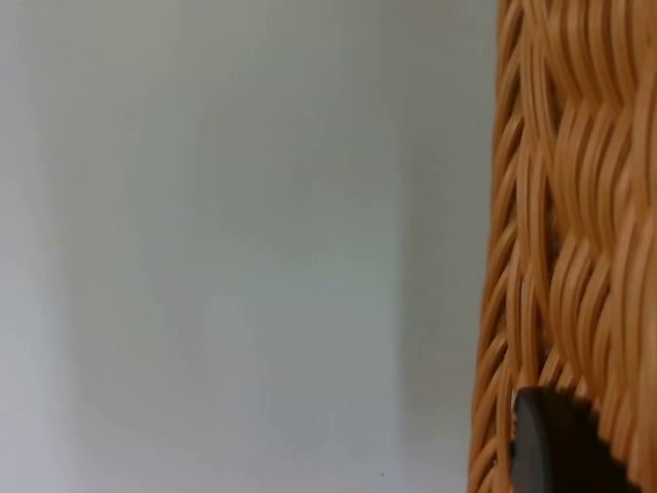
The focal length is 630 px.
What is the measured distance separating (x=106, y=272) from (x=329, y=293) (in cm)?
8.7

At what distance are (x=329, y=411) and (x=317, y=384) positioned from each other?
0.047 feet

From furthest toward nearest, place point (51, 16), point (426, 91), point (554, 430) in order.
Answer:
point (426, 91) → point (51, 16) → point (554, 430)

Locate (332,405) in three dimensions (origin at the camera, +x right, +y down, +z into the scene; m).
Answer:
(0.000, 0.062, 0.267)

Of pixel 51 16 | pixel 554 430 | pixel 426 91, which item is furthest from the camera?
pixel 426 91

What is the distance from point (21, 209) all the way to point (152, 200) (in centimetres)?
4.0

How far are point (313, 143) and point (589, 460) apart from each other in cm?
16.0

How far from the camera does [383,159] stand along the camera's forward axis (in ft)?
0.845

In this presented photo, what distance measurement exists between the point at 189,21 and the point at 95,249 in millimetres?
82

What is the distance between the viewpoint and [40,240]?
0.669 feet

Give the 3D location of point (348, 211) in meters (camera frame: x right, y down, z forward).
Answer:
(0.006, -0.019, 0.254)

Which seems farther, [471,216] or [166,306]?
[471,216]

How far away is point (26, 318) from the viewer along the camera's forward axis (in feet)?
0.677

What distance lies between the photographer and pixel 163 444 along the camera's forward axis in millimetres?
235

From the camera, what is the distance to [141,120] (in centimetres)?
21.2

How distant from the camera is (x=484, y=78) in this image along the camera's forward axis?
0.271 metres

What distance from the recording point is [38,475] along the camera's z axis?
0.710 feet

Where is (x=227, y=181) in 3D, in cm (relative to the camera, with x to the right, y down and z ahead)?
(-3.8, -2.8, 22.9)

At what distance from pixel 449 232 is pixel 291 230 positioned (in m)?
0.077

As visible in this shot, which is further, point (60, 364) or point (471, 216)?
point (471, 216)

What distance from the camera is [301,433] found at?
0.263 meters

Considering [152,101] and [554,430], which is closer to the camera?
[554,430]

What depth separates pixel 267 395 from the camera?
25.2 cm
